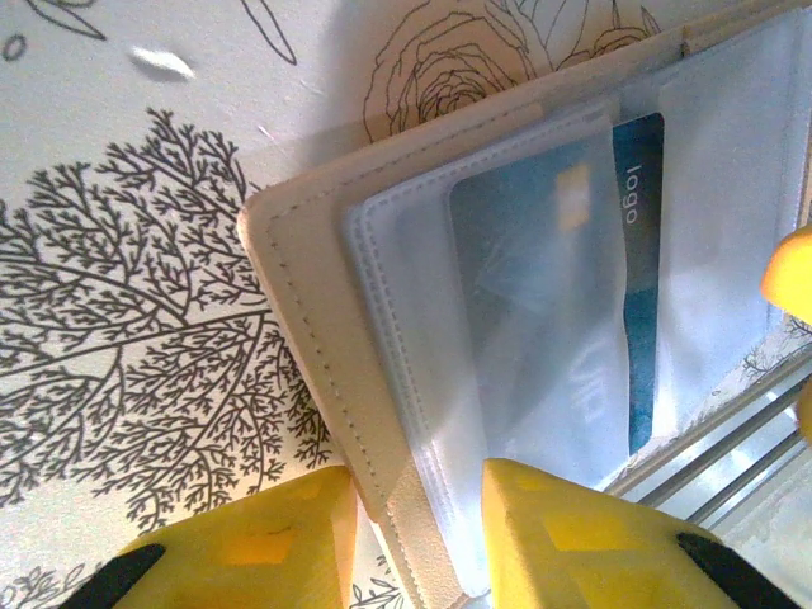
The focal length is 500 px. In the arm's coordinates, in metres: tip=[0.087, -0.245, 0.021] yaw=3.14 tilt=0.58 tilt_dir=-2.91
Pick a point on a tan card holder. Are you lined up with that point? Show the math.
Tan card holder: at (298, 317)
Spot straight below the gripper: (419, 486)
Error right in the picture ~ -0.020 m
Error up in the picture ~ 0.038 m
Picture right, in the arm's axes = (cos(yaw), sin(yaw)) = (cos(3.14), sin(3.14)) = (-1.000, 0.002)
Picture up, in the arm's axes = (-sin(yaw), cos(yaw)) = (-0.002, -1.000)
Move = error right * picture right + error up * picture up = -0.020 * (-1.000, 0.002) + 0.038 * (-0.002, -1.000) = (0.020, -0.038) m
Goal = tip + move = (0.087, -0.245) + (0.020, -0.038) = (0.107, -0.283) m
Length of the move = sqrt(0.020**2 + (-0.038)**2) = 0.043 m
Lined up (within 0.02 m)? 0.043 >= 0.02, so no
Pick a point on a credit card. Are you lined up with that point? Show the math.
Credit card: at (641, 253)
Spot straight below the gripper: (419, 486)
Error right in the picture ~ 0.056 m
Error up in the picture ~ 0.038 m
Picture right, in the arm's axes = (cos(yaw), sin(yaw)) = (cos(3.14), sin(3.14)) = (-1.000, 0.002)
Picture up, in the arm's axes = (-sin(yaw), cos(yaw)) = (-0.002, -1.000)
Move = error right * picture right + error up * picture up = 0.056 * (-1.000, 0.002) + 0.038 * (-0.002, -1.000) = (-0.056, -0.038) m
Goal = tip + move = (0.087, -0.245) + (-0.056, -0.038) = (0.031, -0.283) m
Length of the move = sqrt((-0.056)**2 + (-0.038)**2) = 0.068 m
Lined up (within 0.02 m)? 0.068 >= 0.02, so no
